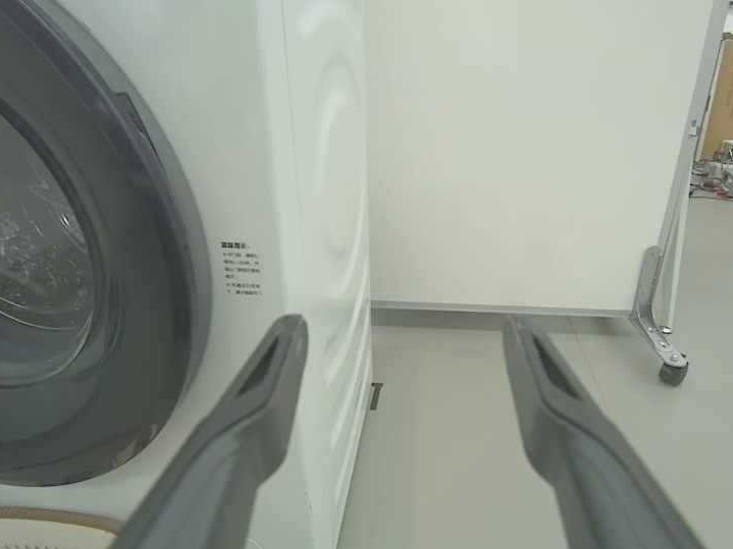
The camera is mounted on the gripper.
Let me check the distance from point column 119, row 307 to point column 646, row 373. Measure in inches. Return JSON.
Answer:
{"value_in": 38.3}
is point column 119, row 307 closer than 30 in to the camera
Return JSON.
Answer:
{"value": true}
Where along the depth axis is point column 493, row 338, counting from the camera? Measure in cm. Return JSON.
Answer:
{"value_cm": 112.4}
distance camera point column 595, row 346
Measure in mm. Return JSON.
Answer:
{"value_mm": 1077}
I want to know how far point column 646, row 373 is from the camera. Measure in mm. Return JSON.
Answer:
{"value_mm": 976}
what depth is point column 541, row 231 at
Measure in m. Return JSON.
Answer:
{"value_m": 1.022}
